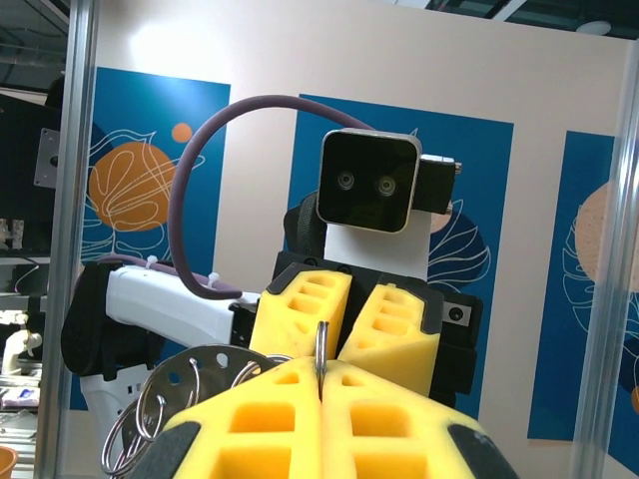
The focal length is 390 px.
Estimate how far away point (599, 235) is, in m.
0.769
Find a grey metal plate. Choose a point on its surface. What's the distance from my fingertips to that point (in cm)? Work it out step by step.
Where the fingertips would meet: at (323, 379), depth ≈ 9.4 cm
Grey metal plate: at (50, 137), depth ≈ 77.5 cm
Forward = object depth − fingertip depth = 77.5 − 9.4 = 68.1 cm
Right of the fingertips ≈ -53.4 cm
Down from the fingertips ≈ -23.8 cm
Total distance = √(forward² + right² + down²) = √(68.1² + (-53.4)² + (-23.8)²) = 89.8 cm
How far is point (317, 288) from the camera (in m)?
0.144
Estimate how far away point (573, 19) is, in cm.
297.8
